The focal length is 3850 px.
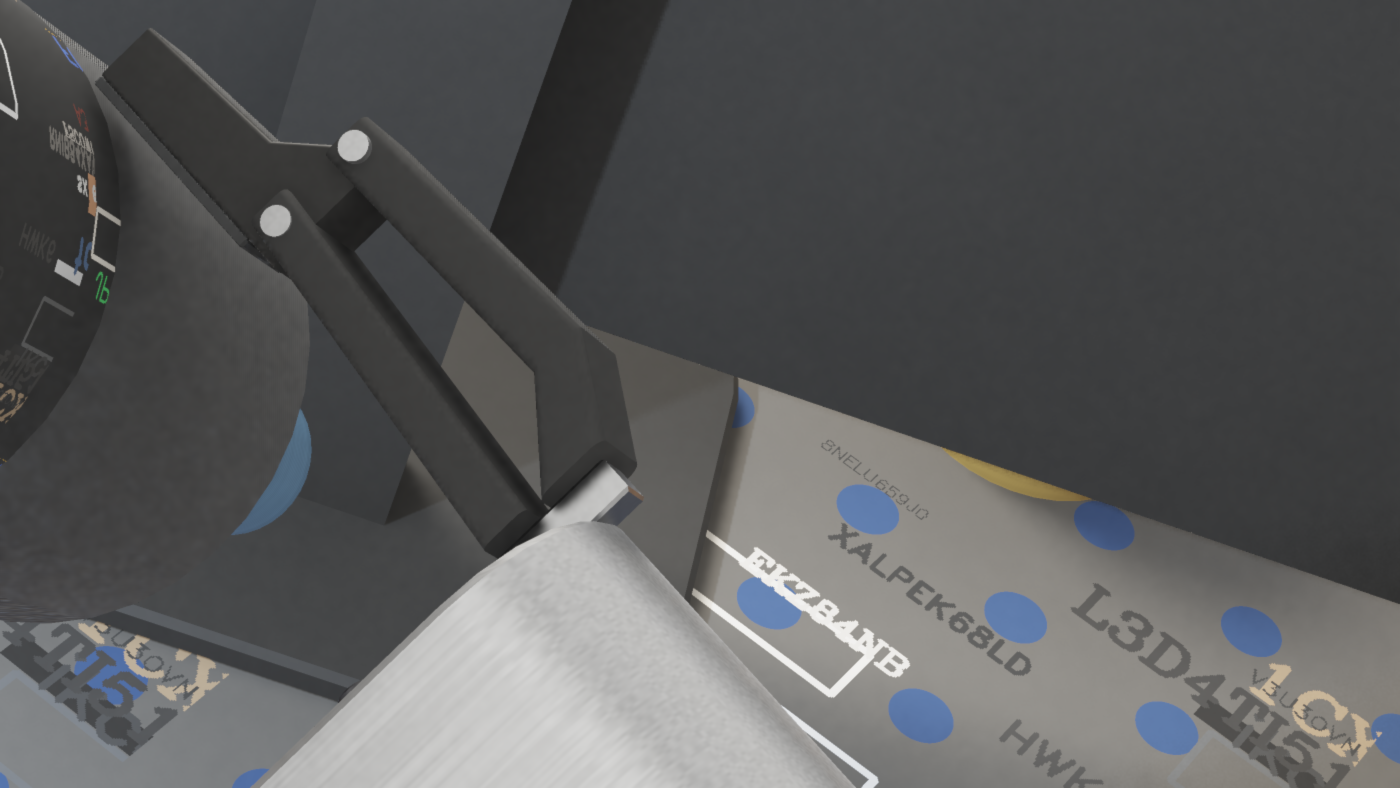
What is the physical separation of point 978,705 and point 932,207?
0.164m

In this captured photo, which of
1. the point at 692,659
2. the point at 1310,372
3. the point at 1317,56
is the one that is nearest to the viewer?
the point at 692,659

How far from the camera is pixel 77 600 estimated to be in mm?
612

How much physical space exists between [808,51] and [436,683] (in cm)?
42.3

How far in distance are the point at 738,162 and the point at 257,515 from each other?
0.846 feet

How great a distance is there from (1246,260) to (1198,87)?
53 millimetres

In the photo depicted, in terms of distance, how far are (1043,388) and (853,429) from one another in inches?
5.22

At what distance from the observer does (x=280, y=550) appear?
0.978m

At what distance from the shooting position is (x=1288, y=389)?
94.6 cm

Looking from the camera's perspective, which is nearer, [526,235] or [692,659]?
[692,659]

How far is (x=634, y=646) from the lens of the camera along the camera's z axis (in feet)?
1.639

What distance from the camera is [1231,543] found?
38.77 inches

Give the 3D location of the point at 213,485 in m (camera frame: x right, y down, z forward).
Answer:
(-0.076, 0.014, 0.604)

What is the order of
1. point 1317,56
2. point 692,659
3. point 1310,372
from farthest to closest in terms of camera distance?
point 1310,372 > point 1317,56 > point 692,659

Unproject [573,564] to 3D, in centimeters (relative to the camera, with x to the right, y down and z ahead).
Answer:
(-1.7, 2.2, 50.5)

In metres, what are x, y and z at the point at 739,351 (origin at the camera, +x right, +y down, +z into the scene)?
(0.010, -0.011, 0.969)

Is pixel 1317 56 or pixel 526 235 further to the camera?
pixel 526 235

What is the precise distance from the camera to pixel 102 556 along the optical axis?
1.956ft

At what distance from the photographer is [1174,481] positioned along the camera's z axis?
0.973m

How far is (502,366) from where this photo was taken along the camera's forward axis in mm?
1047

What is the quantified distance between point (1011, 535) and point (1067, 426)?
0.368 ft

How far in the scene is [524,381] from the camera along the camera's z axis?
3.429ft
